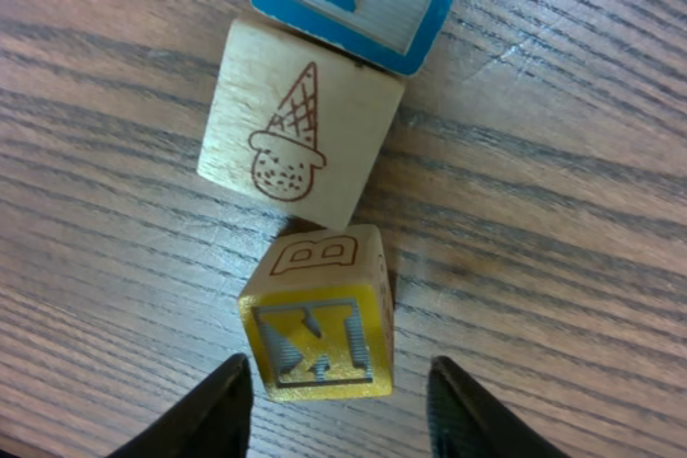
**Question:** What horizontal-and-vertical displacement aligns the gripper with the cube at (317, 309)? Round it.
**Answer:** left by 0 centimetres; up by 2 centimetres

